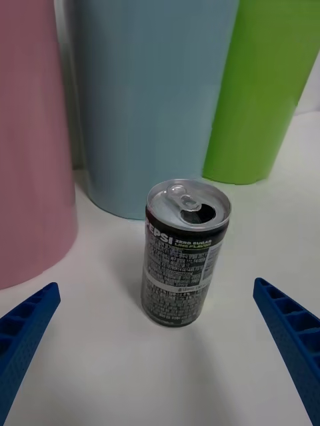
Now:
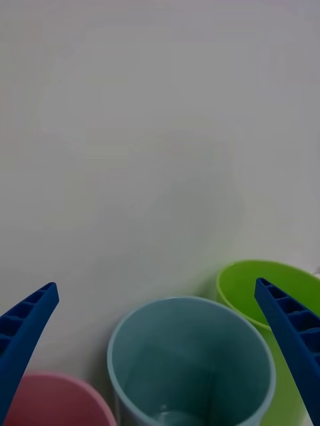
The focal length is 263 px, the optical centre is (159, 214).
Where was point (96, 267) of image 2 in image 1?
out of view
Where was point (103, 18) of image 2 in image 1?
out of view
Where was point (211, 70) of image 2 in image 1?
out of view
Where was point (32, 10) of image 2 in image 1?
out of view
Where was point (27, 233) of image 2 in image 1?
out of view
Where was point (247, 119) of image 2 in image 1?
out of view
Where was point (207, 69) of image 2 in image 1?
out of view
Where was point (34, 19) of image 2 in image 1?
out of view
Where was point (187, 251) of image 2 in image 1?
out of view
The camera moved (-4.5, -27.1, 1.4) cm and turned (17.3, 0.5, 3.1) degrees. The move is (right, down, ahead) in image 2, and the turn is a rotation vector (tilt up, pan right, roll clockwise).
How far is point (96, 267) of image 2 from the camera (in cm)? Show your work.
In image 1: out of view, so can't triangulate
Depth by eye: about 27.4 cm
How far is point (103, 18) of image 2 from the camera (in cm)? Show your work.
In image 1: out of view, so can't triangulate
Depth by eye: about 21.4 cm
